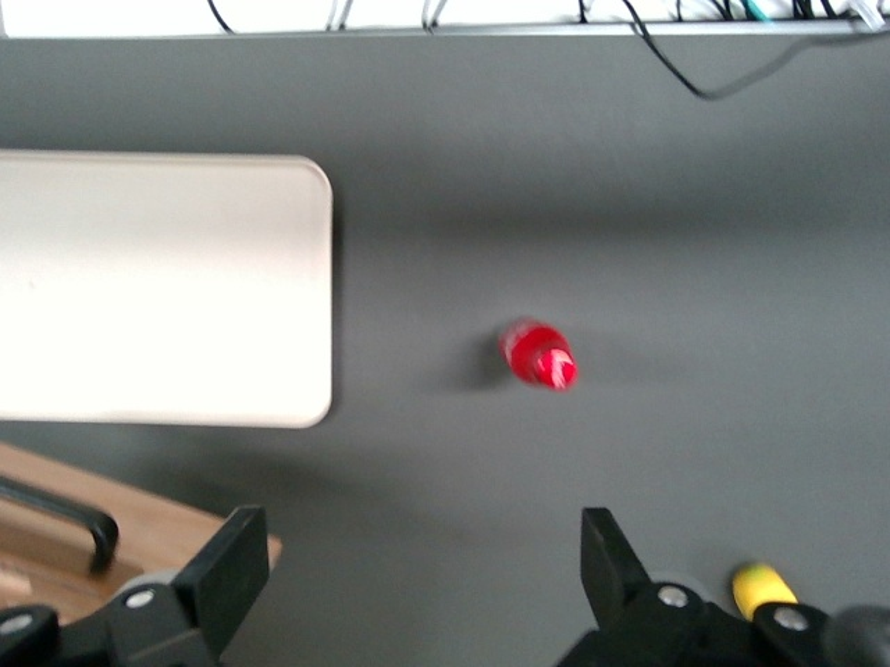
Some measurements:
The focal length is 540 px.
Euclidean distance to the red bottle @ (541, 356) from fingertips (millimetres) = 236
